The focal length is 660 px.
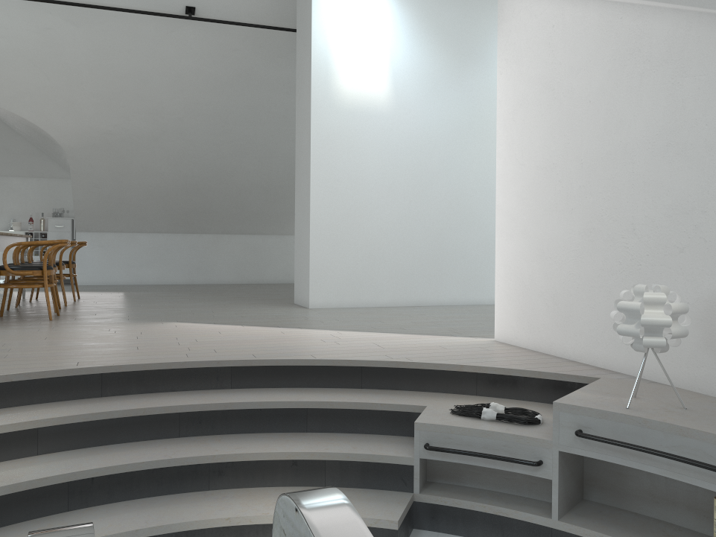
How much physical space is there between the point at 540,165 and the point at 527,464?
212 cm

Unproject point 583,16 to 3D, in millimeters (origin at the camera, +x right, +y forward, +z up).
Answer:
(1349, 3911, 1505)

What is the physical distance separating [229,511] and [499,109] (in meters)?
3.31

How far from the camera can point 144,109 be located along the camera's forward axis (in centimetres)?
931

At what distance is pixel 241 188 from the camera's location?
36.4 ft

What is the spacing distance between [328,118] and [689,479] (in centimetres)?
563

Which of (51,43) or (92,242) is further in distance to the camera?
(92,242)

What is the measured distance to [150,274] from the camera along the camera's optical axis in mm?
11632

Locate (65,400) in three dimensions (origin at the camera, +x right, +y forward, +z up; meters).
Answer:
(-1.59, 3.60, -0.72)

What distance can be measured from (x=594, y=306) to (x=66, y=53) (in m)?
7.40

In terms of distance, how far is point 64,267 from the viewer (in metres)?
7.43

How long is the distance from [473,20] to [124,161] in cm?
560

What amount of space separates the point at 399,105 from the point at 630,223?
4.48m

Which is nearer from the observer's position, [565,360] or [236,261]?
[565,360]

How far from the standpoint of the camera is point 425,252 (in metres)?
7.78

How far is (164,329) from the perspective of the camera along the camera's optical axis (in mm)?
5355

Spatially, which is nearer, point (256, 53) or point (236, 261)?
point (256, 53)

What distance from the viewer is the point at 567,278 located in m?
4.08

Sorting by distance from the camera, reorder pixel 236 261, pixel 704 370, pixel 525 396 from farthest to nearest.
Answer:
pixel 236 261
pixel 525 396
pixel 704 370

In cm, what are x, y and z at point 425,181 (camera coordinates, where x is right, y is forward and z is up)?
(80, 775, 103)

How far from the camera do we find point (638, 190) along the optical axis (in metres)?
3.50

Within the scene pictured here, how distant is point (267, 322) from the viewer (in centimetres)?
590

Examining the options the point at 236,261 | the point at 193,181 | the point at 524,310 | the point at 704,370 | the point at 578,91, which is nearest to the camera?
the point at 704,370
